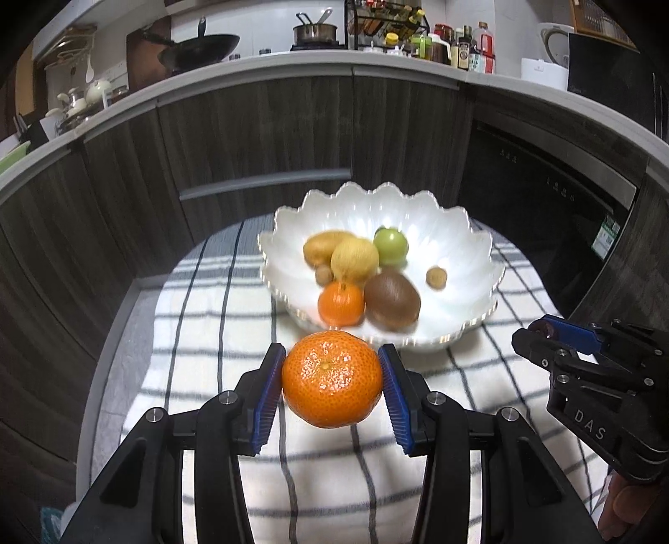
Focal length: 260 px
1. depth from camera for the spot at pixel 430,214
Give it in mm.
355 mm.
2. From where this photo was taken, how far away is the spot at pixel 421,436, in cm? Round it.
6 cm.
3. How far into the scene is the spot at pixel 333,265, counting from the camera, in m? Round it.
0.29 m.
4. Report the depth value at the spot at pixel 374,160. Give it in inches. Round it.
30 in.
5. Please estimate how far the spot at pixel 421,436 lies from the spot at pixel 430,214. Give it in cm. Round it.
35 cm.
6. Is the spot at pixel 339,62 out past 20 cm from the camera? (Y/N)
Y.
